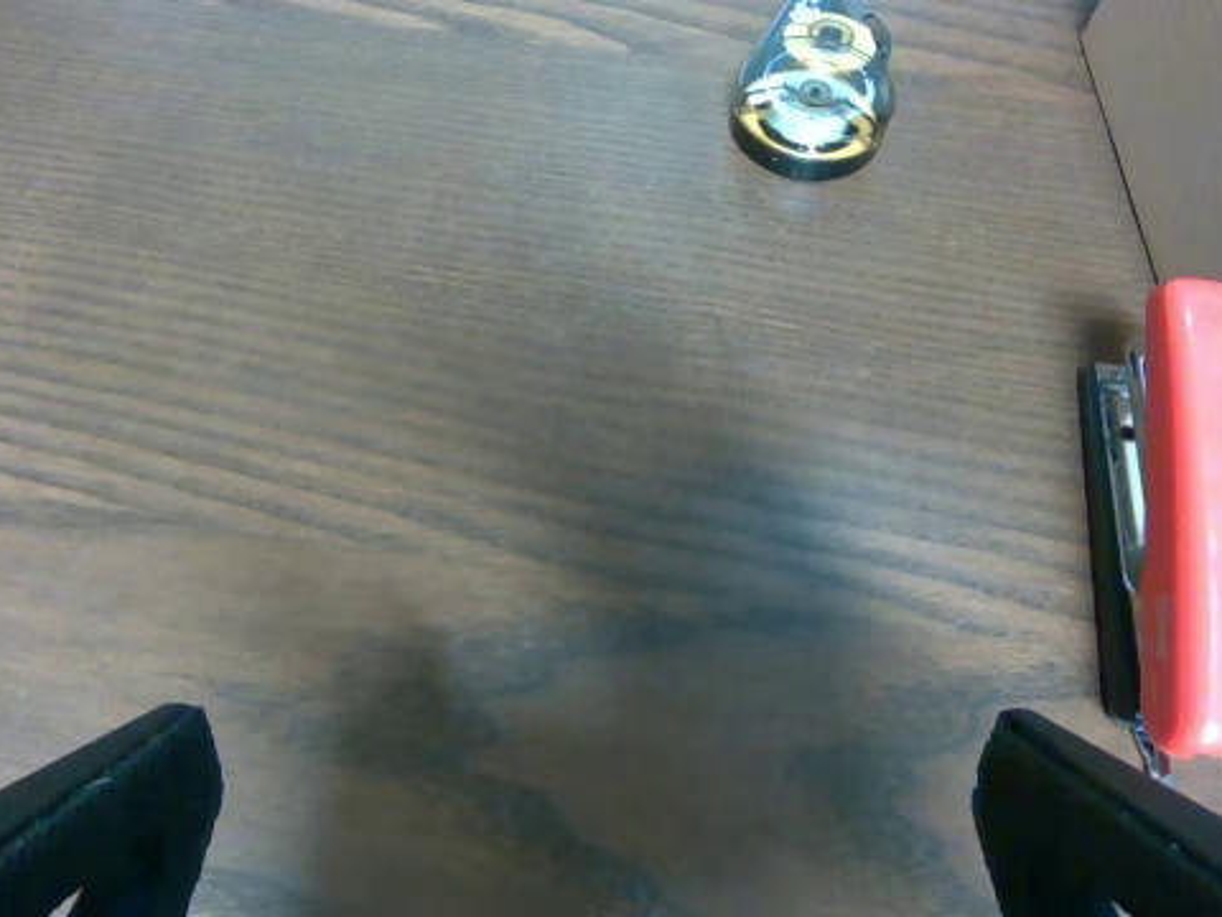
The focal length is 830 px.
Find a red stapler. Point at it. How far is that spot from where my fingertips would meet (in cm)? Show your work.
Where the fingertips would meet: at (583, 752), depth ≈ 9.5 cm
Red stapler: at (1182, 441), depth ≈ 16.4 cm
Ahead = object depth - fingertip depth = 16.4 - 9.5 = 6.9 cm
Right of the fingertips ≈ 11.9 cm
Down from the fingertips ≈ -3.7 cm
Straight-line distance = √(ahead² + right² + down²) = √(6.9² + 11.9² + (-3.7)²) = 14.2 cm
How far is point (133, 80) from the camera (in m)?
0.258
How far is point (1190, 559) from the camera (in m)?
0.156
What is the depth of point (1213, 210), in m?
0.207
